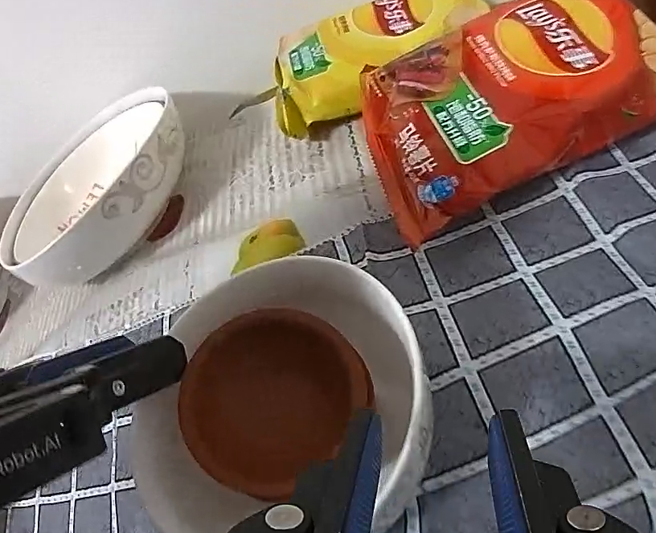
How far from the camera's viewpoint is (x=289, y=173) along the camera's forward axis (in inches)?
13.56

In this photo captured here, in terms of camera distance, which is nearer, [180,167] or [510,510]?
[510,510]

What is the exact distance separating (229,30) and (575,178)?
1.084ft

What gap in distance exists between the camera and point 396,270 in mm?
247

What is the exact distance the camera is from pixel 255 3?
1.299 ft

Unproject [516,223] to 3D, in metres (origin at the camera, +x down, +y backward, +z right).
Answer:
(-0.023, -0.239, 0.095)

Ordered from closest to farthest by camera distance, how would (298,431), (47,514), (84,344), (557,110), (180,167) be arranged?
(298,431), (557,110), (47,514), (84,344), (180,167)

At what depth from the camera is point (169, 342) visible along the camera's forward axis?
18.6cm

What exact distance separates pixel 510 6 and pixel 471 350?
0.653ft

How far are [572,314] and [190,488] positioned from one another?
6.81 inches

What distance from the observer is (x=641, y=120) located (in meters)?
0.215

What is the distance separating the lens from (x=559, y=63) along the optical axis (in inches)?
8.58

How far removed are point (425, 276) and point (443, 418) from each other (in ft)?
0.243

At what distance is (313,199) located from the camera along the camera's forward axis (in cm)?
31.3

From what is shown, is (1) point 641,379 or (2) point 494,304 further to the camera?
(2) point 494,304

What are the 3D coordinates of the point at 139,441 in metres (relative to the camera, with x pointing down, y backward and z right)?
(0.068, -0.182, -0.079)

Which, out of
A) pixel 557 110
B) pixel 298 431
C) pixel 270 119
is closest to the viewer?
pixel 298 431

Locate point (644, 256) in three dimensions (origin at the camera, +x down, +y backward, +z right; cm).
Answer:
(-0.7, -19.4, 14.3)

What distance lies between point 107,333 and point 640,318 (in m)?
0.319

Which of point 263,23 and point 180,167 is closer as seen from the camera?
point 180,167

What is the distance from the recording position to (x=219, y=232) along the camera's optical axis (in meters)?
0.336

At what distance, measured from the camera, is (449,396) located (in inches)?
7.64

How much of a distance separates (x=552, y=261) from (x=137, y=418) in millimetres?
198
